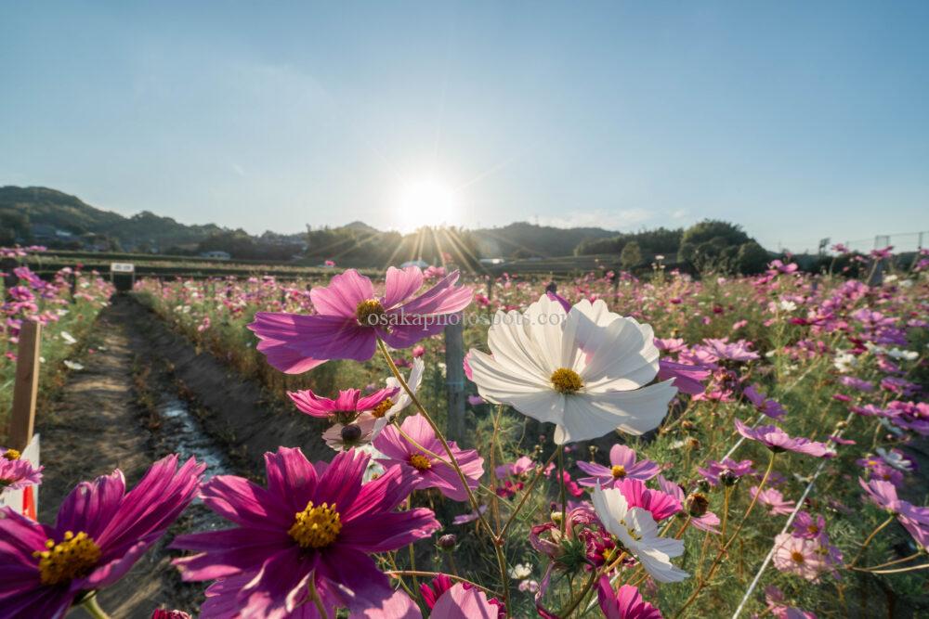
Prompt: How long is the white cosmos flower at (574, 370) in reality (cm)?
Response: 7.8 cm

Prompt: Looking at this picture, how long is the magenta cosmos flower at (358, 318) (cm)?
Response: 8.8 cm

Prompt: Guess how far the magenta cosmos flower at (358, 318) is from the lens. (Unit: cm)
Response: 20.3 cm

